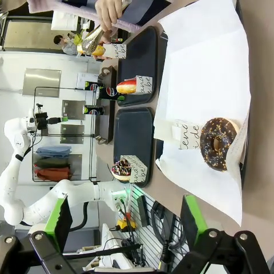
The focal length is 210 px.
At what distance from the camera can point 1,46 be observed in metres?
3.603

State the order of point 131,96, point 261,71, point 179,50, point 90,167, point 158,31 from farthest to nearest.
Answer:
point 90,167, point 131,96, point 158,31, point 179,50, point 261,71

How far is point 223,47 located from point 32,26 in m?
4.957

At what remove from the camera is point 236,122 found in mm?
318

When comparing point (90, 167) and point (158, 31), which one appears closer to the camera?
point (158, 31)

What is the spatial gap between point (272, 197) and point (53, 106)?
15.253 ft

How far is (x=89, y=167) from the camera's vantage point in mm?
4961

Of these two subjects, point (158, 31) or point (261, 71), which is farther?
point (158, 31)

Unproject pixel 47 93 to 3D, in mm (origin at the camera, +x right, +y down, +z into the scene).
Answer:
(-1970, -984, 4245)

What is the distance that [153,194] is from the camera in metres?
0.598

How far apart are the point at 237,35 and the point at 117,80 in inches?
24.38

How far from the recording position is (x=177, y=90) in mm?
470

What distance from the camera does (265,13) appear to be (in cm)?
25.2

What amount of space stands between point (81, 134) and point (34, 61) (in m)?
2.036

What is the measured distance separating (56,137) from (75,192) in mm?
3777

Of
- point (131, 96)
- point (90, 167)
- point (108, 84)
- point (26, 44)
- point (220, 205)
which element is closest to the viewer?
point (220, 205)

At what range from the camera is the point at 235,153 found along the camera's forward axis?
0.278 m

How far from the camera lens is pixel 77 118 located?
15.281 ft

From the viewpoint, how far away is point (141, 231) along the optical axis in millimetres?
949

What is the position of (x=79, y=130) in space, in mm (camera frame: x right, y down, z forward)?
(-1333, -144, 4726)

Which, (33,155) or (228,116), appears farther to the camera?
(33,155)

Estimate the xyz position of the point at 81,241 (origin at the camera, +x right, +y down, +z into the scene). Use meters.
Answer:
(-1.003, 1.961, 3.481)

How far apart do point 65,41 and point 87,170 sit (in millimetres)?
3014
